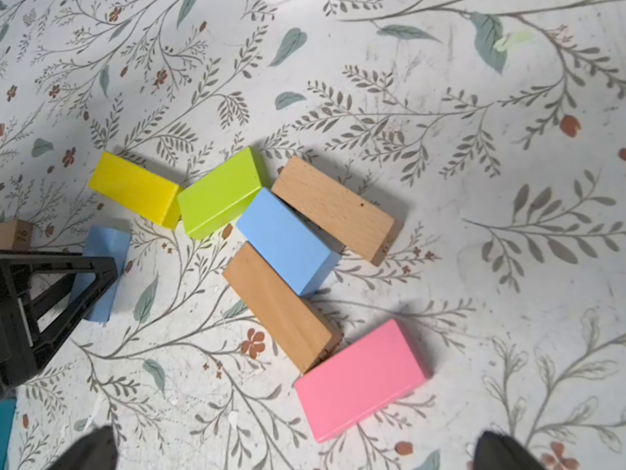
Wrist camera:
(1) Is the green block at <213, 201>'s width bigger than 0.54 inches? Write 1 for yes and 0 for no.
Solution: 1
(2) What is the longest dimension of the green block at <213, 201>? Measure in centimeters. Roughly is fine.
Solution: 6 centimeters
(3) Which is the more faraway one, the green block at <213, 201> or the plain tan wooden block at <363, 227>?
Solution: the green block
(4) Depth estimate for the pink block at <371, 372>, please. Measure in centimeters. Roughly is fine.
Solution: 21 centimeters
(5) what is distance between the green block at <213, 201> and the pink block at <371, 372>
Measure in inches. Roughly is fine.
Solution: 5 inches
